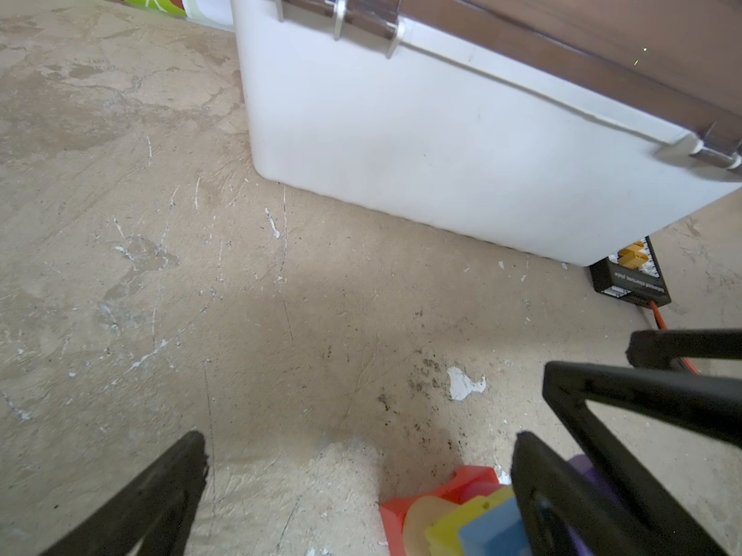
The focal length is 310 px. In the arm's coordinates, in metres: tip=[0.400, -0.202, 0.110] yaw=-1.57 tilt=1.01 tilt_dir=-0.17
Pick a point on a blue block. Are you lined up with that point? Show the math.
Blue block: pixel (492, 535)
Spot straight below the gripper: (311, 460)
Offset right in the image ≈ 0.042 m
Offset up in the image ≈ -0.020 m
Image right, in the arm's axes = (cos(yaw), sin(yaw)) = (cos(-1.57), sin(-1.57)) = (0.001, -1.000)
Image up, in the arm's axes = (-sin(yaw), cos(yaw)) = (1.000, 0.001)
Move = offset right × image right + offset up × image up = 0.042 × (0.001, -1.000) + (-0.020) × (1.000, 0.001) = (-0.020, -0.042) m
Goal = tip + move = (0.400, -0.202) + (-0.020, -0.042) = (0.380, -0.244) m
Distance to move = √((-0.020)² + (-0.042)²) = 0.047 m
Lined up (within 0.02 m)? 0.047 ≥ 0.02, so no
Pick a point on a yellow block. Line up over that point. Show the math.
Yellow block: pixel (443, 539)
Spot straight below the gripper: (311, 460)
Offset right in the image ≈ 0.040 m
Offset up in the image ≈ -0.025 m
Image right, in the arm's axes = (cos(yaw), sin(yaw)) = (cos(-1.57), sin(-1.57)) = (0.001, -1.000)
Image up, in the arm's axes = (-sin(yaw), cos(yaw)) = (1.000, 0.001)
Move = offset right × image right + offset up × image up = 0.040 × (0.001, -1.000) + (-0.025) × (1.000, 0.001) = (-0.025, -0.040) m
Goal = tip + move = (0.400, -0.202) + (-0.025, -0.040) = (0.375, -0.242) m
Distance to move = √((-0.025)² + (-0.040)²) = 0.047 m
Lined up to begin with (within 0.02 m)? 0.047 ≥ 0.02, so no
